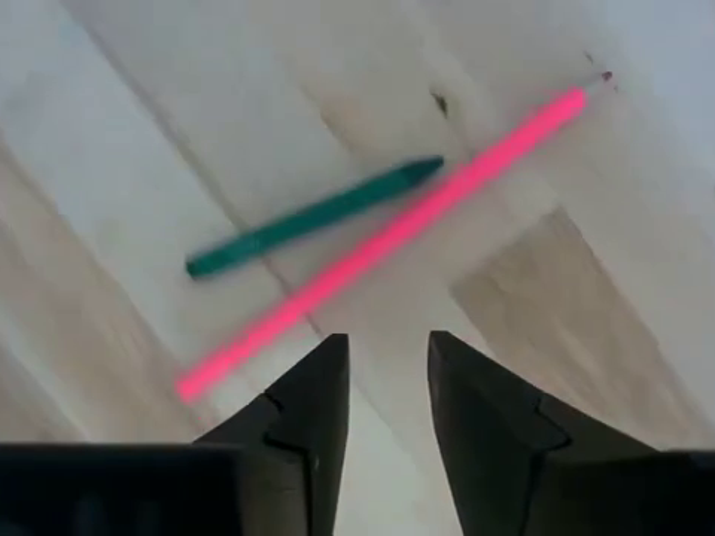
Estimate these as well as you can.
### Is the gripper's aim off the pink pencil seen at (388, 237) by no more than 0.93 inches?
yes

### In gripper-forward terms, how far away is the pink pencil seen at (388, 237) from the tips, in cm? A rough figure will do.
approx. 6 centimetres

